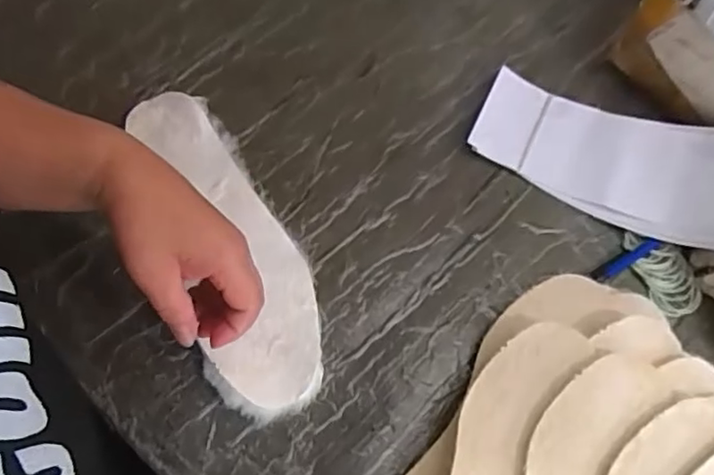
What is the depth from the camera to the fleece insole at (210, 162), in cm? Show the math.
Opposite edges: (180, 92), (283, 417)
Physical size parallel to the image plane: about 26.6 cm
Size in the image = sqrt((283 - 180)^2 + (417 - 92)^2) = 341 px
Focal length: about 620 px
Distance from the camera = focal length * physical size / size in the image = 620 * 26.6 / 341 = 48.4 cm
